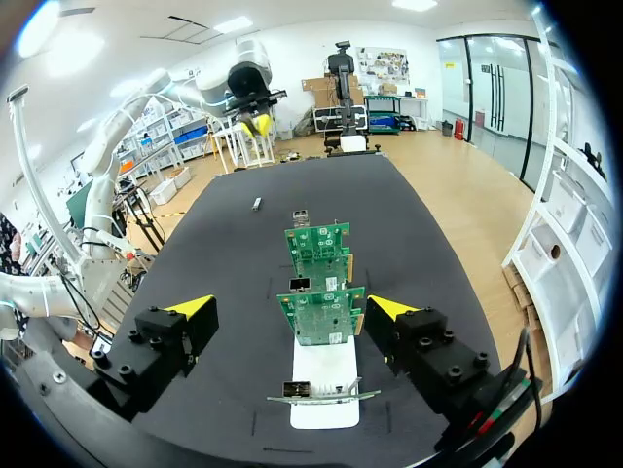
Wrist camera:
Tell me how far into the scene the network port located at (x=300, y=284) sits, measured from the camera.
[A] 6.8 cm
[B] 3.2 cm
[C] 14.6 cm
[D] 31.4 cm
[C]
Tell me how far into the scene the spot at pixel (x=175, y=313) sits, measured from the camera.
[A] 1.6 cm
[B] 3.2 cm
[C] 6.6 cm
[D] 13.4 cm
[C]
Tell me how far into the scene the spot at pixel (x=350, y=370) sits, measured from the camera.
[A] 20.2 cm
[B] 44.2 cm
[A]
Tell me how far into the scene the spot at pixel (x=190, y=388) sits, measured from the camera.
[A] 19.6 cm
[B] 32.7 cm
[A]
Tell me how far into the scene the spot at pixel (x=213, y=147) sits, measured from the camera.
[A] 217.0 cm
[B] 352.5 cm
[B]
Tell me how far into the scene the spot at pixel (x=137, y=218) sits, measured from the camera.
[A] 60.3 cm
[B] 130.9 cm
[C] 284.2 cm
[B]
